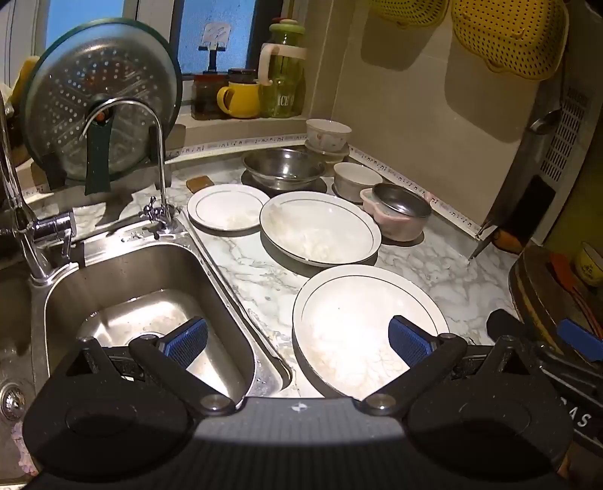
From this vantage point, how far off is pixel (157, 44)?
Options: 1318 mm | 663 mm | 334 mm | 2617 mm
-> 334 mm
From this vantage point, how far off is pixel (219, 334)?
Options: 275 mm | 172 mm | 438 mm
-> 438 mm
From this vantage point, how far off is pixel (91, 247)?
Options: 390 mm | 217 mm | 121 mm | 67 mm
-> 390 mm
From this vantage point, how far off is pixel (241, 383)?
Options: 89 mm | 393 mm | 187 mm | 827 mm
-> 393 mm
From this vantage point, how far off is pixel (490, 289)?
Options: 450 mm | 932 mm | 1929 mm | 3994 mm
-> 450 mm
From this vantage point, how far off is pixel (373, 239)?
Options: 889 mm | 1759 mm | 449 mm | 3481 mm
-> 449 mm
